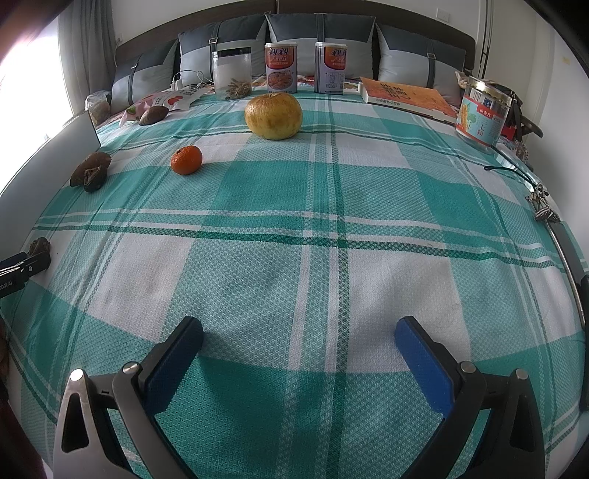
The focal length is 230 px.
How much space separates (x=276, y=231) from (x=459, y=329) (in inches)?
5.18

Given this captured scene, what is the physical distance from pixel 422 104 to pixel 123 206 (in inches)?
20.11

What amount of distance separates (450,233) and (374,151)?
122mm

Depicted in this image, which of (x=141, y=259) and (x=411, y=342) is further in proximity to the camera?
(x=141, y=259)

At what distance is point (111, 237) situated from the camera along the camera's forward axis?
14.8 cm

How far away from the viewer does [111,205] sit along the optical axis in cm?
17.5

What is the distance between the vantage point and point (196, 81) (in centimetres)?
89.2

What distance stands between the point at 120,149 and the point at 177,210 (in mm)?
280

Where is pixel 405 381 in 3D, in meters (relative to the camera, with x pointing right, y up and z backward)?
(0.053, -0.063, -0.090)

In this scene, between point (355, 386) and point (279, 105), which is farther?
point (279, 105)

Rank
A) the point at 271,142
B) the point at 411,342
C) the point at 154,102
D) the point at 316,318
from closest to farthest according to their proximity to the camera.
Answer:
1. the point at 411,342
2. the point at 316,318
3. the point at 271,142
4. the point at 154,102

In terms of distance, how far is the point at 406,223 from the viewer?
15.2cm

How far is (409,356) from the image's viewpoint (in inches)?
3.40

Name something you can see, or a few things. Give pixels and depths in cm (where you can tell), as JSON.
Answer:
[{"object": "clear jar", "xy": [232, 73]}, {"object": "snack bag", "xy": [162, 101], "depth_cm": 34.5}, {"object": "book", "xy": [406, 96], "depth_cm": 34.4}, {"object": "tin", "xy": [482, 110]}, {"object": "chestnuts", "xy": [91, 171]}]

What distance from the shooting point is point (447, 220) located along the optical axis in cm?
15.5

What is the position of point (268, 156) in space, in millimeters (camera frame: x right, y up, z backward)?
(-29, 96, -209)

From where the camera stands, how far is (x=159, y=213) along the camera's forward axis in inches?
6.40

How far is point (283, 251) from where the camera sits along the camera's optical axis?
0.14 metres
